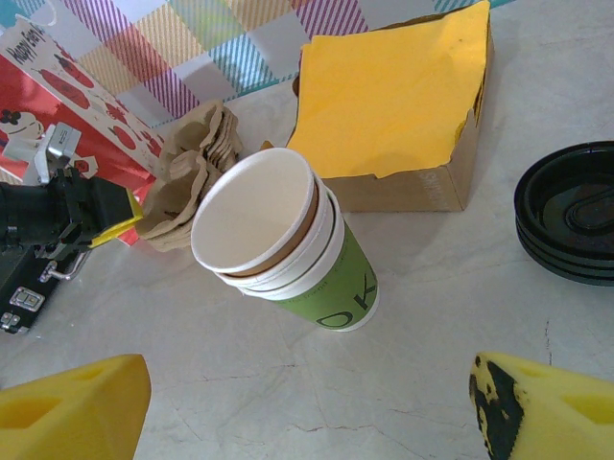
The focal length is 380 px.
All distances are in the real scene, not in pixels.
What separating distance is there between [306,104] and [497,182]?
232mm

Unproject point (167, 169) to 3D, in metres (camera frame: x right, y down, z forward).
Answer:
(-0.170, -0.078, 0.472)

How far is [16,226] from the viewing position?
32.6 centimetres

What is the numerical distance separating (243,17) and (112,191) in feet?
1.104

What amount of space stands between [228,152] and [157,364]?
257 mm

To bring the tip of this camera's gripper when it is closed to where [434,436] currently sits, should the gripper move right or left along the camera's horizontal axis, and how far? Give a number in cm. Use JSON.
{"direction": "right", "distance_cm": 8.3}

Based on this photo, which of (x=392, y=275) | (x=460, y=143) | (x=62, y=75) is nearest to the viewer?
(x=460, y=143)

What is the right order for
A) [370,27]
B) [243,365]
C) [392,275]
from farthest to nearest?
[370,27] → [243,365] → [392,275]

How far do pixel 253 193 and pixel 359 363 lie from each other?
15.5cm

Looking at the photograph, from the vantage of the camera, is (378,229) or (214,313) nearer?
(378,229)

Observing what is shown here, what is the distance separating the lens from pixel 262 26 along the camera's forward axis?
55.6 centimetres

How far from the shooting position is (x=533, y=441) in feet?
0.226

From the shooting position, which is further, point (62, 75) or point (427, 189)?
point (62, 75)

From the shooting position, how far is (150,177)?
515 millimetres

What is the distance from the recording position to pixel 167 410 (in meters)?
0.362

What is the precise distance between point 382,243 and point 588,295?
0.152 metres

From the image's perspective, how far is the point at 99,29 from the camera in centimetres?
62.8

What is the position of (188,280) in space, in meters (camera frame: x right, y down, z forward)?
(-0.137, 0.059, 0.452)

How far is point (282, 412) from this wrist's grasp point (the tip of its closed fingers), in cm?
23.7

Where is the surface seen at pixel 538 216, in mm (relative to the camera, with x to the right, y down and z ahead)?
(157, -10, 248)

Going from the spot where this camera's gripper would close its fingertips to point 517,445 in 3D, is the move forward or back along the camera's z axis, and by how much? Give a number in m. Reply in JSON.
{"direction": "back", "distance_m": 0.019}

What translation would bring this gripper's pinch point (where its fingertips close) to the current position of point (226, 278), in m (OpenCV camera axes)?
(-0.046, -0.008, 0.128)

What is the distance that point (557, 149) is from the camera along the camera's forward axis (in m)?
0.301

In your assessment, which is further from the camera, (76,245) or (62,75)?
(62,75)

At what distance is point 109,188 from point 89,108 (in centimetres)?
15.3

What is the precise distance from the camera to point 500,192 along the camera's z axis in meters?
0.307

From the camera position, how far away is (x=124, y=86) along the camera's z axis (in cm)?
72.8
